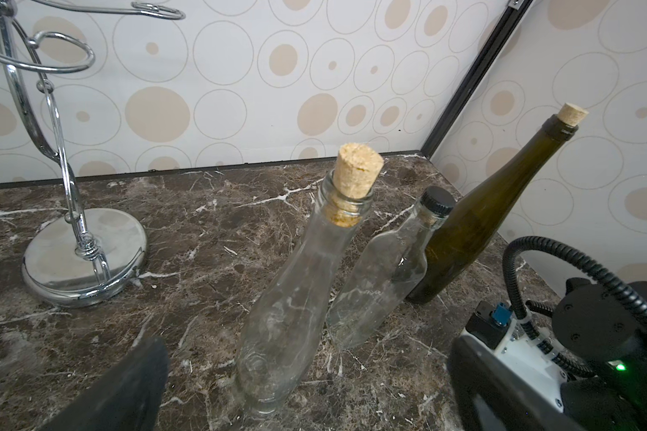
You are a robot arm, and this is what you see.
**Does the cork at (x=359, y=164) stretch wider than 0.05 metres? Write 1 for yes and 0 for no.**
0

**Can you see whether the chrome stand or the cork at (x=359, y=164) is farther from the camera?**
chrome stand

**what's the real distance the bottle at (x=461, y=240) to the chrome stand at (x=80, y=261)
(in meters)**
0.521

